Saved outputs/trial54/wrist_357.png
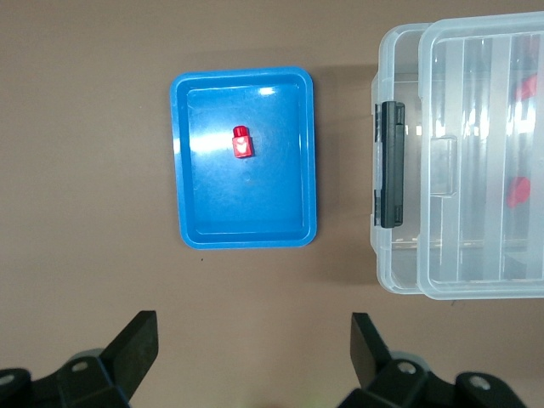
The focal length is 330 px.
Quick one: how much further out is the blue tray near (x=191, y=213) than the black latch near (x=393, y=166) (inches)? approximately 7.6 inches
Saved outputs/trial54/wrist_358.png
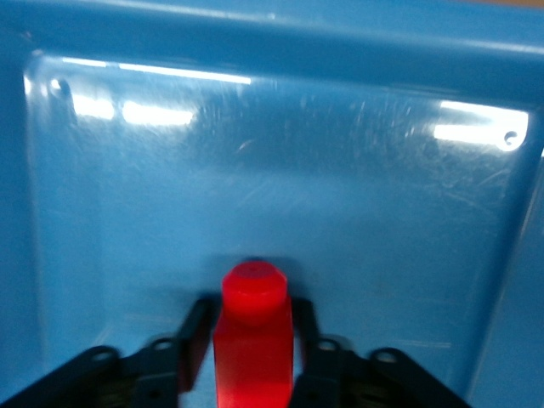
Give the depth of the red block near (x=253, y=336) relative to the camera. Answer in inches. approximately 5.0 inches
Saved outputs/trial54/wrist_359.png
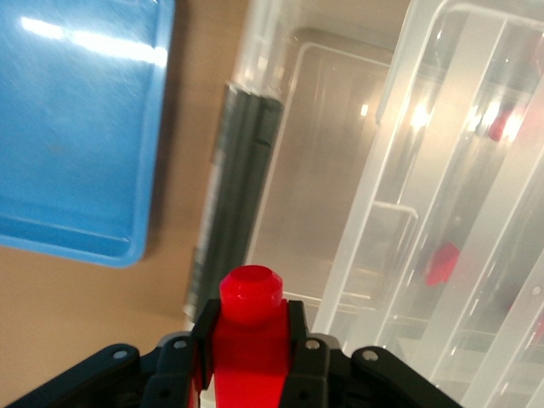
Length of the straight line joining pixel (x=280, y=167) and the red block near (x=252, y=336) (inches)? approximately 11.2 inches
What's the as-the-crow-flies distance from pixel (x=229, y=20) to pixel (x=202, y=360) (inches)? approximately 13.3 inches
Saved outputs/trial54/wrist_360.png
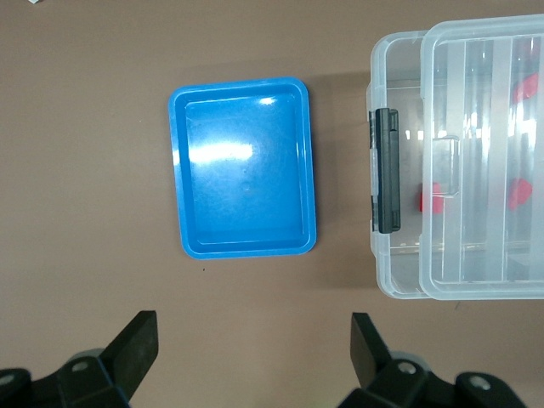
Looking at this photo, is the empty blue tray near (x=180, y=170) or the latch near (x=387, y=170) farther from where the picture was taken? the empty blue tray
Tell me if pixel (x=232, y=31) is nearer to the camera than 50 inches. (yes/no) yes
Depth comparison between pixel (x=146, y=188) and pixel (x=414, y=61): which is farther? pixel (x=146, y=188)
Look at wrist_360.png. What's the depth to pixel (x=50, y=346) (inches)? approximately 28.4 inches
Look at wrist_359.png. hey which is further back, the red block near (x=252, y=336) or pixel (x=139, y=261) pixel (x=139, y=261)
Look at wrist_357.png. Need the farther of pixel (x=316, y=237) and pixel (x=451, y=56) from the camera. pixel (x=316, y=237)
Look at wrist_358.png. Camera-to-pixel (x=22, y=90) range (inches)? approximately 5.1 inches
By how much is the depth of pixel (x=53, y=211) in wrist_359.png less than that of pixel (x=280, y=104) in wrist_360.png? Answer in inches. 8.8 inches
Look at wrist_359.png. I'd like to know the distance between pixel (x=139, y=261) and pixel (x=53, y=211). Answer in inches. approximately 4.8 inches
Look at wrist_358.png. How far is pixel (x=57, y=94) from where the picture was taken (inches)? approximately 5.2 inches
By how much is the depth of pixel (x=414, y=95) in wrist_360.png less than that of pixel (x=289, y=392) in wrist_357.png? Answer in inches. 3.8 inches
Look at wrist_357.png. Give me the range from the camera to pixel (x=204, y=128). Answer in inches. approximately 25.2 inches
